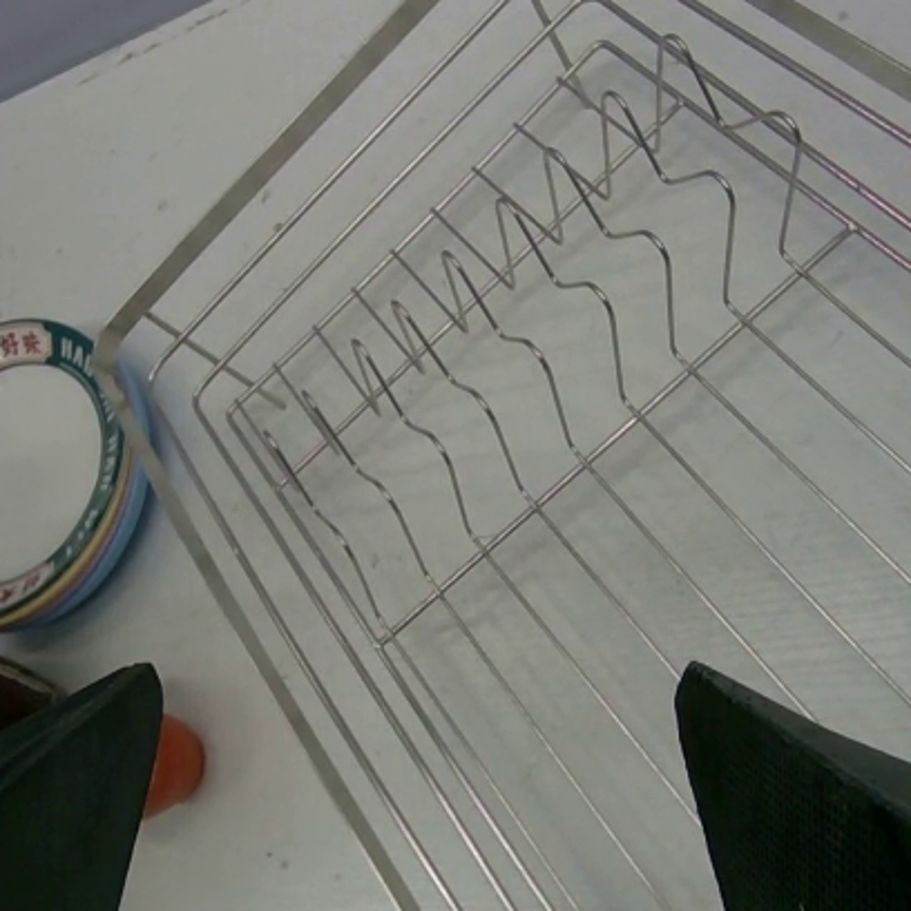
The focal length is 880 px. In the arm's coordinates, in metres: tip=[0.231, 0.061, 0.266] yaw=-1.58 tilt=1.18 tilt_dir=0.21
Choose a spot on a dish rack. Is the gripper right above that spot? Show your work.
Dish rack: at (592, 389)
Going straight down, the gripper lands at: (696, 726)
Error right in the image ≈ -0.035 m
Error up in the image ≈ 0.159 m
Image right, in the arm's axes = (cos(yaw), sin(yaw)) = (cos(-1.58), sin(-1.58)) = (-0.009, -1.000)
Image up, in the arm's axes = (-sin(yaw), cos(yaw)) = (1.000, -0.009)
Move = error right × image right + error up × image up = -0.035 × (-0.009, -1.000) + 0.159 × (1.000, -0.009) = (0.159, 0.034) m
New position = tip + move = (0.231, 0.061) + (0.159, 0.034) = (0.390, 0.095) m
Length of the move = √(0.159² + 0.034²) = 0.163 m
Lined up (within 0.02 m)? 0.163 ≥ 0.02, so no
